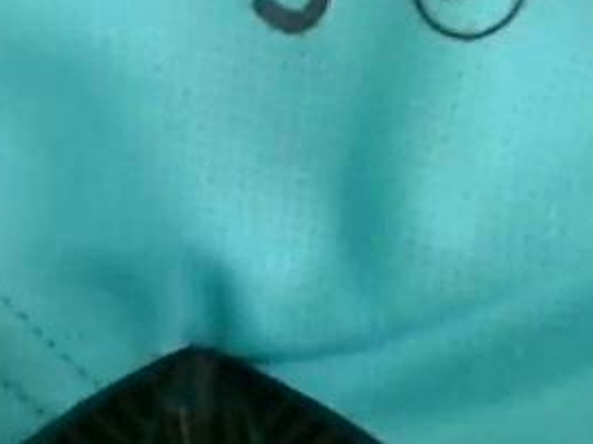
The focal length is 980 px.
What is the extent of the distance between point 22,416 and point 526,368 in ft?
0.21

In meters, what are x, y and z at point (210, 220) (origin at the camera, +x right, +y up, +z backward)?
(-0.010, 0.000, -0.119)

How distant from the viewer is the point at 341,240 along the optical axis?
0.397 ft

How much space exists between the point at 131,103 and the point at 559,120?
0.05 m

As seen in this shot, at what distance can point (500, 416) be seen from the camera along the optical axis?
0.13 metres

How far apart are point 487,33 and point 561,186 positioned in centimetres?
2.0

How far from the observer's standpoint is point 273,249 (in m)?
0.12

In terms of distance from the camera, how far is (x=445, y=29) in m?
0.12

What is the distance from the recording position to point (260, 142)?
11.7 centimetres

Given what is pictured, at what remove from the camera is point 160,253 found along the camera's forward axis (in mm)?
120

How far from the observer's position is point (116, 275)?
0.12 metres

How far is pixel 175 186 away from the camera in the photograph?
4.63 inches

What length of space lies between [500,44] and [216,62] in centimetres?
3.3

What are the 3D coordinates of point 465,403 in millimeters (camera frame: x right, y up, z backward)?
(22, -23, -126)

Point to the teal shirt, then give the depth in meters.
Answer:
[485,170], 0.118 meters
